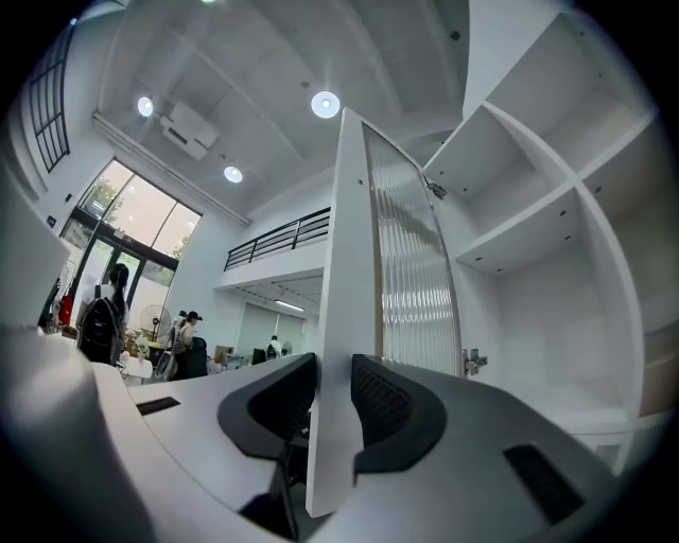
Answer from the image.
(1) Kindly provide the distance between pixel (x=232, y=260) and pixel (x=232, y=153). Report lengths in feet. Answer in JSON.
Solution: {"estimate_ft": 10.2}
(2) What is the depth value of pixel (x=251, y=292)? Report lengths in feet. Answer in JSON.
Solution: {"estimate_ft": 15.9}
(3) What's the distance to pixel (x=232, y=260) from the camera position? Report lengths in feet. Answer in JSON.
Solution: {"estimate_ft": 14.2}
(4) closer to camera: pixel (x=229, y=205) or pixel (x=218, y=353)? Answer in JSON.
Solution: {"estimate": "pixel (x=218, y=353)"}
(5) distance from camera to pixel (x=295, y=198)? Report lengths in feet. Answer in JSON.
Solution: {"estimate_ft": 12.7}
